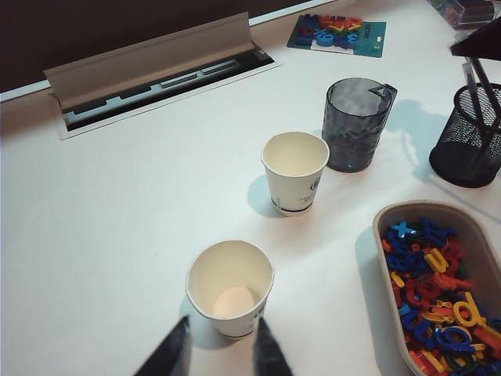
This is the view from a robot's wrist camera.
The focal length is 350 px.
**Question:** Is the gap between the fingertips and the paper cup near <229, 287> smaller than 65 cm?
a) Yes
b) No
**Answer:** a) Yes

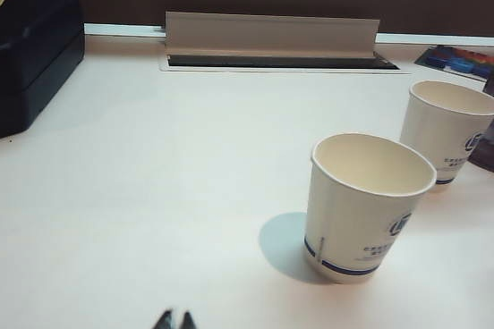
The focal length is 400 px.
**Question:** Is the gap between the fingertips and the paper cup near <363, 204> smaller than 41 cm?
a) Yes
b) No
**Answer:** a) Yes

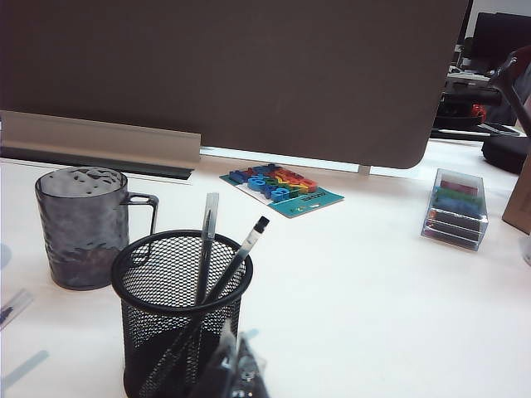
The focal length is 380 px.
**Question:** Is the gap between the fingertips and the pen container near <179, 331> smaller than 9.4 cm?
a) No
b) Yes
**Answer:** a) No

